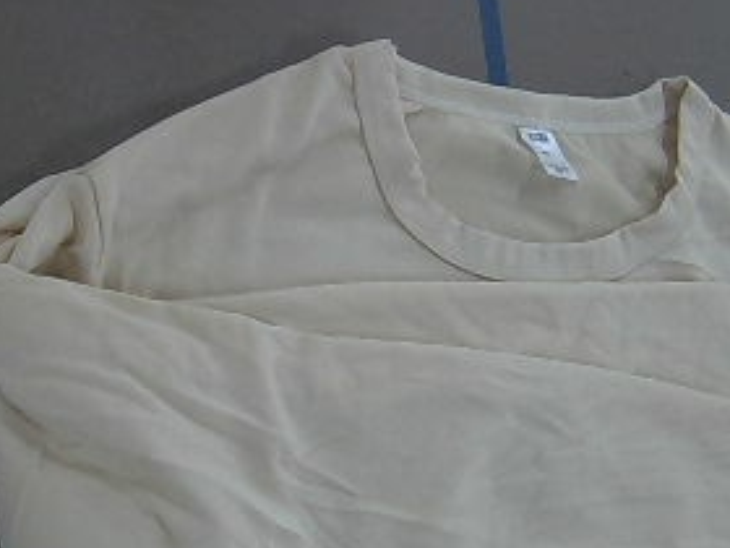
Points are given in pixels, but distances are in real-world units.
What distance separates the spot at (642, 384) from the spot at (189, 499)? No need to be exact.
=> around 208 mm
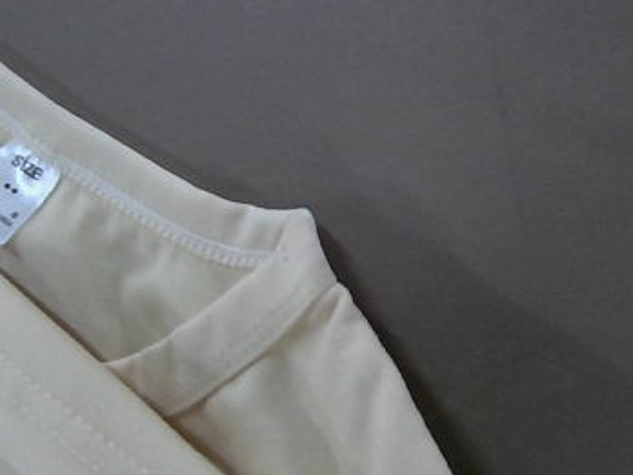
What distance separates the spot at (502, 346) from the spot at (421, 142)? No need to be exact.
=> around 52 mm
